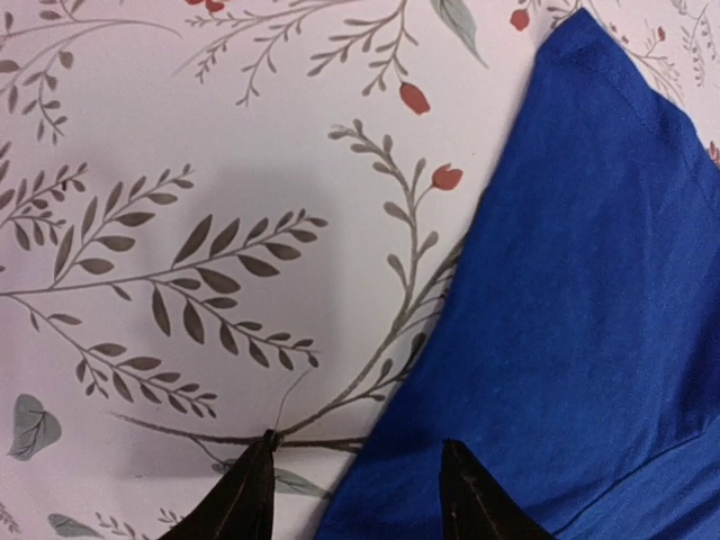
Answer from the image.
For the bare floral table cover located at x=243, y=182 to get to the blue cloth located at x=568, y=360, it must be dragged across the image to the right.
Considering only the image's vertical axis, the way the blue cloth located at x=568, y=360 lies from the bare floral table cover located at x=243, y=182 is down.
